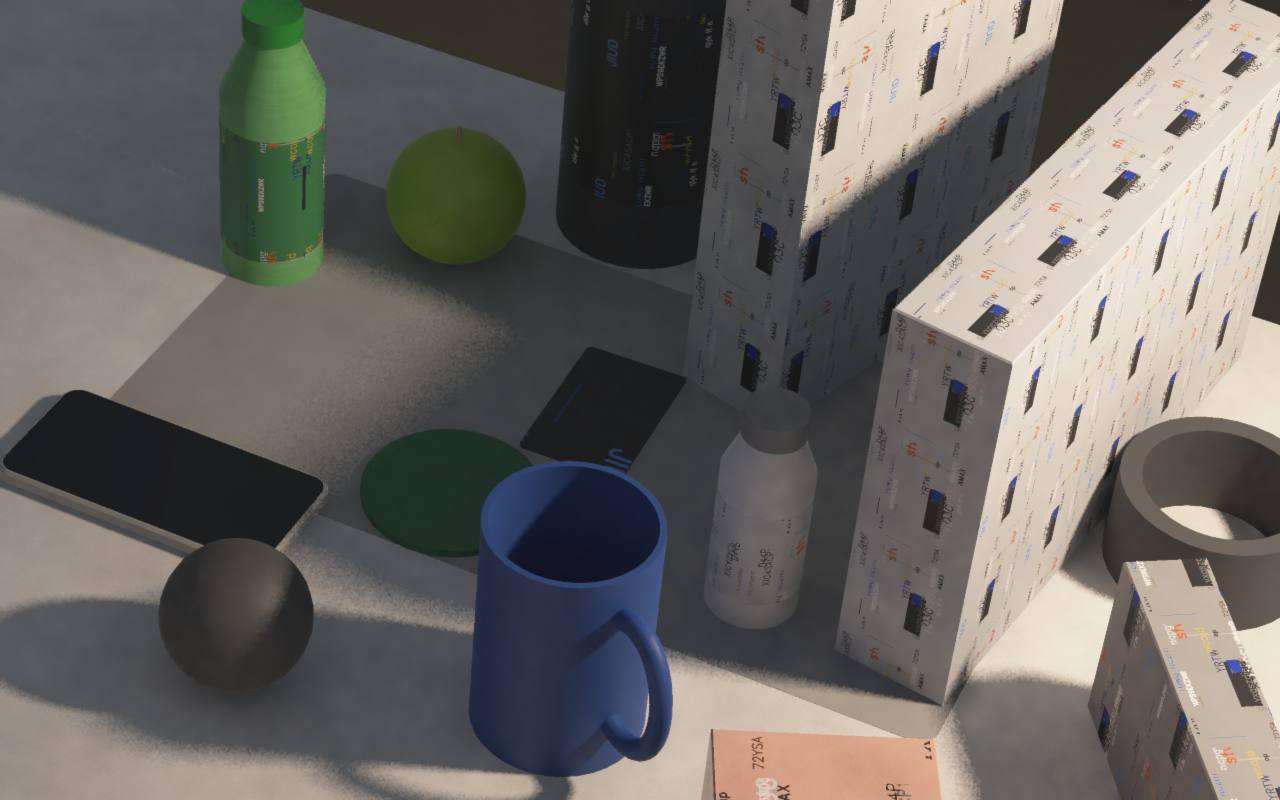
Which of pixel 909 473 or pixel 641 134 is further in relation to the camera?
pixel 641 134

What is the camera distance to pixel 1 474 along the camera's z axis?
4.695 feet

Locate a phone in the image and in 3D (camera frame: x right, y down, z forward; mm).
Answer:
(159, 476), at (-224, 36, 1433)

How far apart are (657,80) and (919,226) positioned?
148 millimetres

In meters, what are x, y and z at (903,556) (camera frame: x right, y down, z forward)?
(0.114, 0.068, 1.336)

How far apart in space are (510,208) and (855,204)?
0.197 m

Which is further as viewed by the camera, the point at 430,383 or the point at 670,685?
the point at 430,383

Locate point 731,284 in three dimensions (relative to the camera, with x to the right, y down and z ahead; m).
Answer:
(0.044, -0.055, 1.475)

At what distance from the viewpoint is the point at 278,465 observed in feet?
4.742

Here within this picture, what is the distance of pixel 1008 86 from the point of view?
1.512 meters

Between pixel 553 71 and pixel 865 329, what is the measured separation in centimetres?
155.0

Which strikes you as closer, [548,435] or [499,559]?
[499,559]

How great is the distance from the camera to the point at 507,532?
1313 mm

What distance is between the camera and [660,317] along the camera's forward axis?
61.67 inches

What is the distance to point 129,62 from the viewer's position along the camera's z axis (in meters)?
1.701

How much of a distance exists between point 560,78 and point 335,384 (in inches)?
61.19

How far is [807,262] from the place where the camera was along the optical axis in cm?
144.4

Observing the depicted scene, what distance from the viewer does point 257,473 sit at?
1.440 meters
